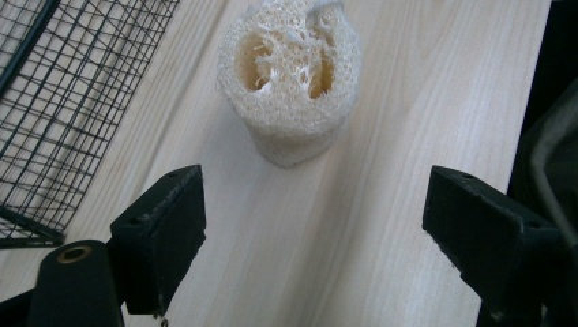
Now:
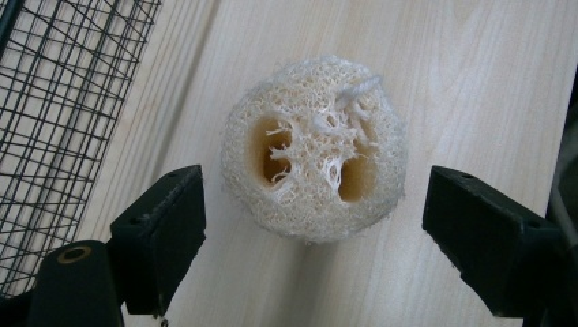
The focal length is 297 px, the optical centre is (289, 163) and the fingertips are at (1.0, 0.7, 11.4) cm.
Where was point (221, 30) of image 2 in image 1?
[233, 10]
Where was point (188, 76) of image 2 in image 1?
[204, 44]
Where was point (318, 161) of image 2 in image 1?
[290, 66]
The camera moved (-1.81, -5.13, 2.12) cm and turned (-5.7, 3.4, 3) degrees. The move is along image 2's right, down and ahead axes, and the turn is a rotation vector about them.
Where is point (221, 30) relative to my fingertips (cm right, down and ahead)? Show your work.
In image 1: (233, 10)
Lens distortion: small
With the camera's turn undone = (233, 10) rotated by (5.7, -3.4, -3) degrees = (201, -28)
Shift in y = -28 − 30 = -58 px
Pixels from centre = -28 − 163 = -191 px
Depth = (focal length × move down − pixels from centre × move ahead) ÷ shift = (297 × (-5.13) − (-191) × 2.12) ÷ (-58) = (-1523.61 − (-404.92)) ÷ (-58) = -1118.69 ÷ (-58) = 19.3 cm
Right of the camera = (x − centre x) × depth ÷ focal length = (221 − 289) × 19.3 ÷ 297 = -4.4 cm
Down from the camera = (y − centre y) × depth ÷ focal length = (30 − 163) × 19.3 ÷ 297 = -8.6 cm
From the fingertips = (right, down, depth) − fingertips = (-4.4, -8.6, 19.3) − (1.0, 0.7, 11.4) = (-5.4, -9.3, 7.9) cm
Between the fingers? no
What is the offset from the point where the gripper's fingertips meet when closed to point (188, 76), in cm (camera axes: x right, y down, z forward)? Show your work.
In image 1: (204, 44)
Lens distortion: small
With the camera's turn undone = (204, 44) rotated by (5.7, -3.4, -3) degrees = (173, 11)
Shift in y = 11 − 76 = -65 px
Pixels from centre = 11 − 163 = -152 px
Depth = (focal length × move down − pixels from centre × move ahead) ÷ shift = (297 × (-5.13) − (-152) × 2.12) ÷ (-65) = (-1523.61 − (-322.24)) ÷ (-65) = -1201.37 ÷ (-65) = 18.5 cm
Right of the camera = (x − centre x) × depth ÷ focal length = (188 − 289) × 18.5 ÷ 297 = -6.3 cm
Down from the camera = (y − centre y) × depth ÷ focal length = (76 − 163) × 18.5 ÷ 297 = -5.4 cm
From the fingertips = (right, down, depth) − fingertips = (-6.3, -5.4, 18.5) − (1.0, 0.7, 11.4) = (-7.3, -6.1, 7.1) cm
Between the fingers? no
